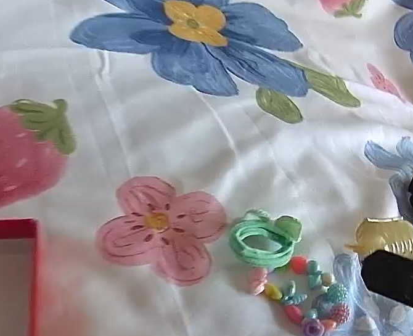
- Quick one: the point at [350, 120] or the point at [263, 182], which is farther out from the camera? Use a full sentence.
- Of the pair the point at [263, 182] and the point at [350, 120], the one farther out is the point at [350, 120].
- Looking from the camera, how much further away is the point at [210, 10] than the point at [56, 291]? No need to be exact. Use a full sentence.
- The extra depth of the point at [210, 10] over the point at [56, 291] is 271 millimeters.
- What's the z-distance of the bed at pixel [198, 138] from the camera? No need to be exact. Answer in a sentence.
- The distance between the camera and the bed at pixel [198, 138] comes out to 297 millimeters.
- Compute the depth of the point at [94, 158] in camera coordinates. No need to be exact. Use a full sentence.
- The z-distance from the camera to the point at [94, 158] is 261 millimeters.
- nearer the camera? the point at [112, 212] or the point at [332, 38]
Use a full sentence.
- Between the point at [112, 212] and the point at [332, 38], the one closer to the camera is the point at [112, 212].
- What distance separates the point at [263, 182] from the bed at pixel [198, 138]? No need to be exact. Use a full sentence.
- distance from the point at [263, 182] to the bed at pixel [198, 138] is roughly 61 millimeters
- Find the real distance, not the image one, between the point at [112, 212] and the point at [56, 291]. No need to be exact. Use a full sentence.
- The segment joining the point at [112, 212] and the point at [56, 291] has a length of 64 millimeters.
